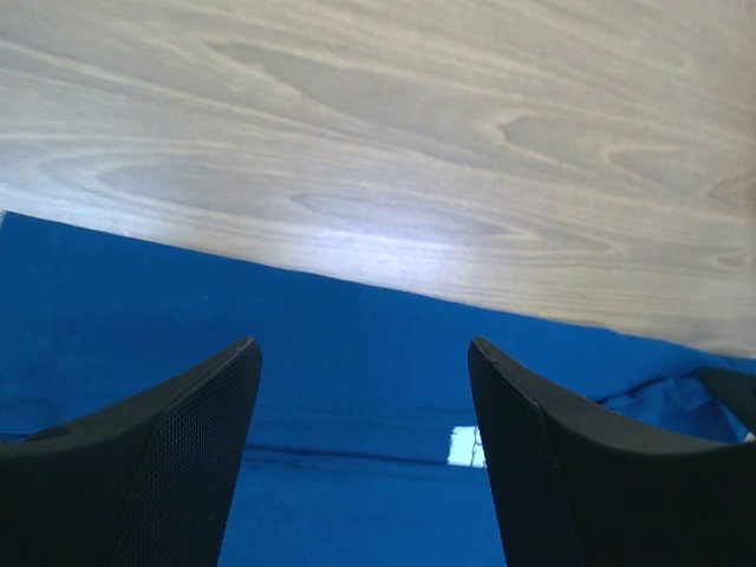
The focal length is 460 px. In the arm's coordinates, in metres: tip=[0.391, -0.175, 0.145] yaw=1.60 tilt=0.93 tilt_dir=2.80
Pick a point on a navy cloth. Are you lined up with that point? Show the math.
Navy cloth: pixel (347, 483)
Spot straight below the gripper: (275, 316)
Gap right in the picture ≈ 0.044 m
Gap up in the picture ≈ -0.105 m
Picture right, in the arm's axes = (cos(yaw), sin(yaw)) = (cos(1.60), sin(1.60)) = (-0.029, 1.000)
Picture up, in the arm's axes = (-sin(yaw), cos(yaw)) = (-1.000, -0.029)
Move = gap right × picture right + gap up × picture up = 0.044 × (-0.029, 1.000) + (-0.105) × (-1.000, -0.029) = (0.104, 0.047) m
Target = tip + move = (0.391, -0.175) + (0.104, 0.047) = (0.495, -0.128) m
Length of the move = √(0.104² + 0.047²) = 0.114 m
Lined up (within 0.02 m)? 0.114 ≥ 0.02, so no
